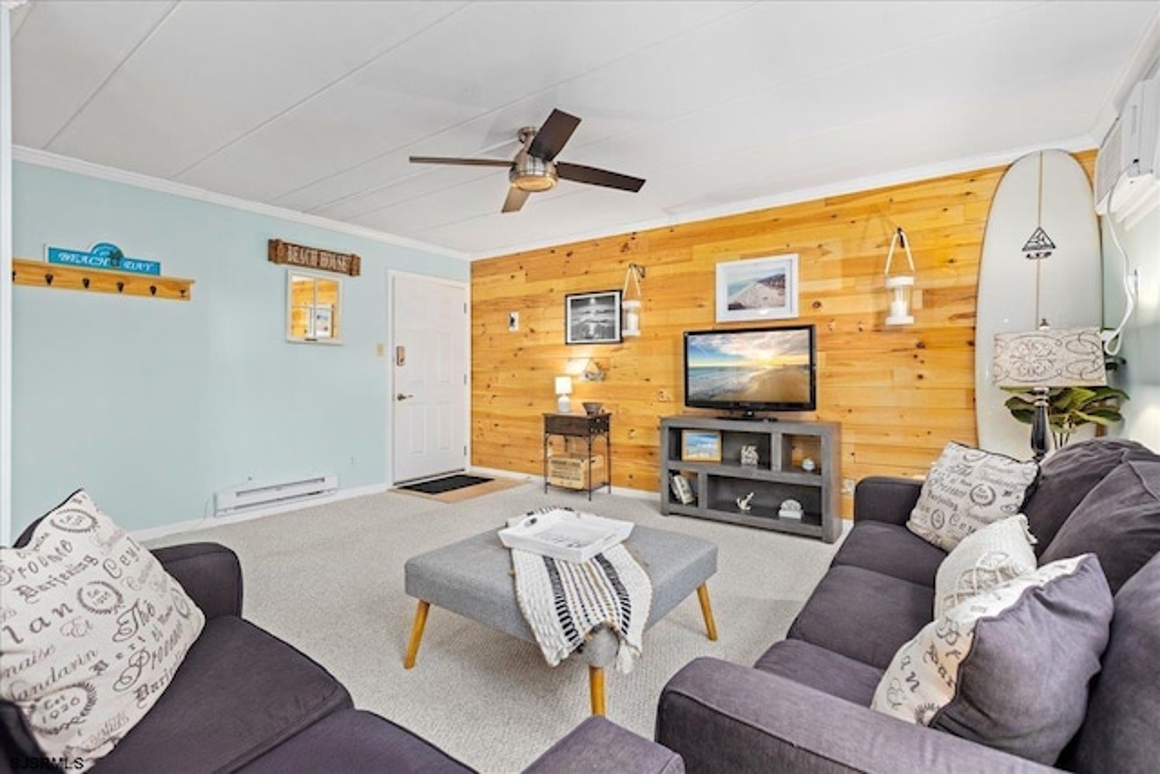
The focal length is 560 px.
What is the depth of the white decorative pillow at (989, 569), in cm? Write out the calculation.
Edge pixels: (934, 588), (1035, 538)
Actual span ~ 27.1 cm
Span in pixels = sqrt((1035 - 934)**2 + (588 - 538)**2) = 113 px
Depth = focal length * actual span / span in pixels = 560 * 27.1 / 113 = 134.3 cm
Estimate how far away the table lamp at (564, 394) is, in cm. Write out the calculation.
Edge pixels: (563, 375), (563, 414)
Actual span ~ 35.3 cm
Span in pixels = 414 - 375 = 39 px
Depth = focal length * actual span / span in pixels = 560 * 35.3 / 39 = 506.9 cm
